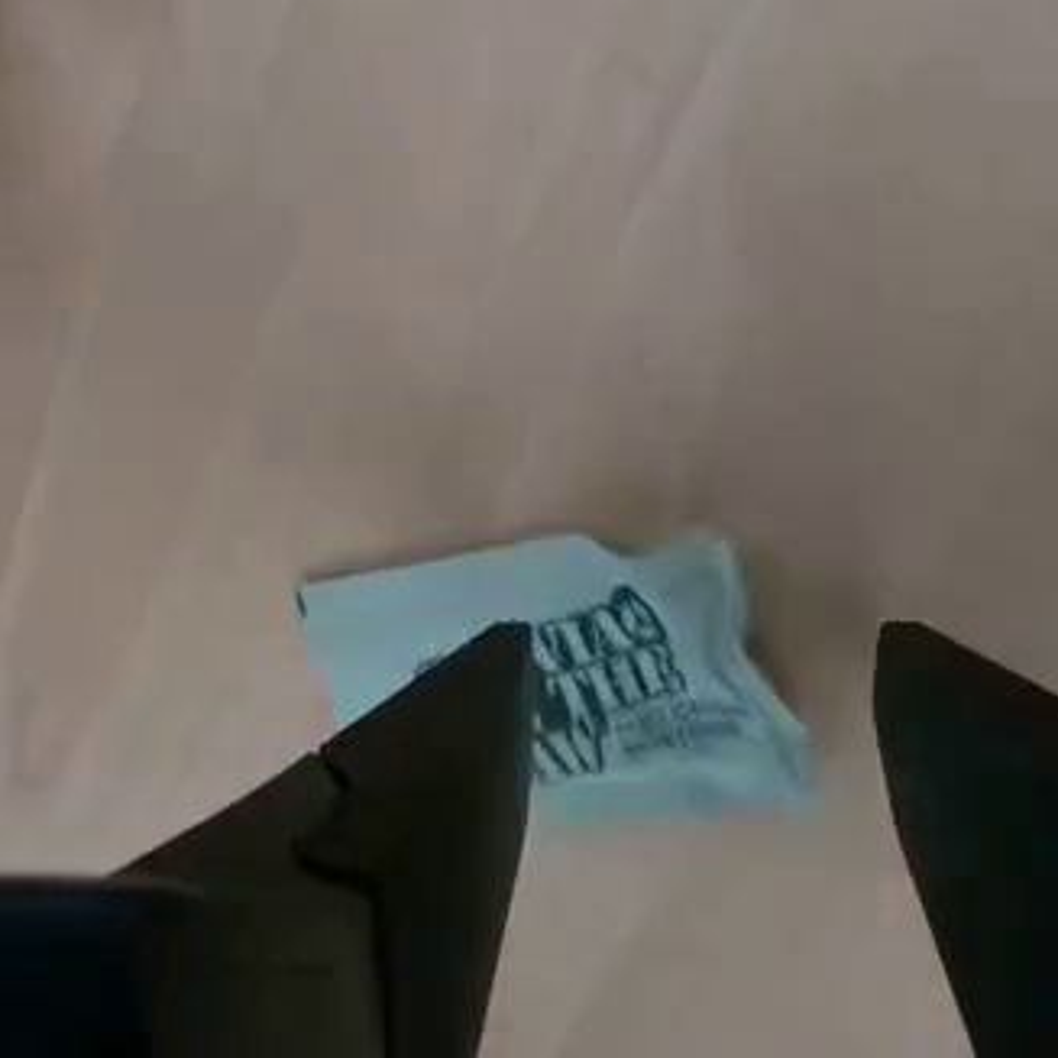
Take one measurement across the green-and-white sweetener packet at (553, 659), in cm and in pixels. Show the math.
True size ≈ 3.5 cm
Edge pixels: (547, 540), (561, 818)
Apparent size = √((561 − 547)² + (818 − 540)²) = 278 px
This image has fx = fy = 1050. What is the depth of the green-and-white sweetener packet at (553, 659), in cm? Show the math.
Distance = focal length × true size ÷ apparent size = 1050 × 3.5 ÷ 278 = 13.2 cm
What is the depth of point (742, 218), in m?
0.110
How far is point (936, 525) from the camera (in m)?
0.113
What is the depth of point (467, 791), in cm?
8.5
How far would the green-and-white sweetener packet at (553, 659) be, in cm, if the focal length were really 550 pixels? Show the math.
Distance = focal length × true size ÷ apparent size = 550 × 3.5 ÷ 278 = 6.9 cm
